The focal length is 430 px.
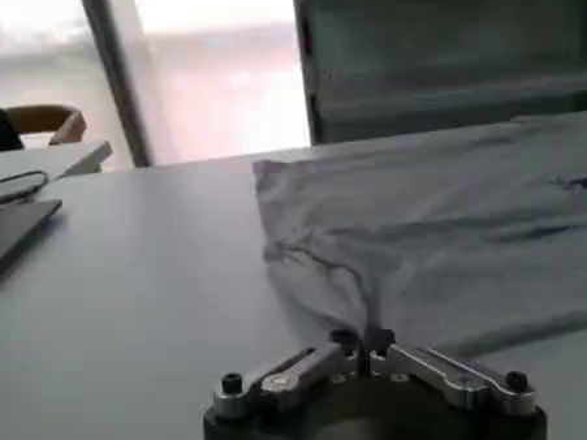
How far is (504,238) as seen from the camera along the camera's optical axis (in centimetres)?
29.2

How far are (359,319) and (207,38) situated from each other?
1.55m

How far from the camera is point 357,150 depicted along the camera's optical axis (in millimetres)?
526

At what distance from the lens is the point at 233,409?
0.13 metres

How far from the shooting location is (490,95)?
103.9cm

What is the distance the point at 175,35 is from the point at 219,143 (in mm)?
404

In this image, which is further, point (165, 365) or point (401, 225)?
point (401, 225)

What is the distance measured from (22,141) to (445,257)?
1.76 m

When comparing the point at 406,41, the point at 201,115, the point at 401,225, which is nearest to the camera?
the point at 401,225

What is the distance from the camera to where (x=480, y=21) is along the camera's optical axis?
131.7 cm

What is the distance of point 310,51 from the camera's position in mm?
1360

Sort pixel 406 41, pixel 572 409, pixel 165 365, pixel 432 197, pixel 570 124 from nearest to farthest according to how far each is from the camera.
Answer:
pixel 572 409
pixel 165 365
pixel 432 197
pixel 570 124
pixel 406 41

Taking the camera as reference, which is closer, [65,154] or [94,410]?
[94,410]

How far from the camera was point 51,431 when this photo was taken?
0.668 ft

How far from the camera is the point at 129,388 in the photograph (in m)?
0.22

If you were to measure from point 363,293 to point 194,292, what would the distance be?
11.6 cm

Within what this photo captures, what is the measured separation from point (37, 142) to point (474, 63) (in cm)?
157.0

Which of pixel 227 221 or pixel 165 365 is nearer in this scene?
pixel 165 365

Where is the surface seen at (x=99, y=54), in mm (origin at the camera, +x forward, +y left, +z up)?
(1606, 684, 589)

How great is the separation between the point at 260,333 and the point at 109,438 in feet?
0.28

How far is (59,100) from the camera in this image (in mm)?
1711

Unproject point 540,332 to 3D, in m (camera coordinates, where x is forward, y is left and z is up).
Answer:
(0.206, -0.126, -0.058)

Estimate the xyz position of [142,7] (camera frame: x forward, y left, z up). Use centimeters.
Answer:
(154.5, 51.5, 73.2)
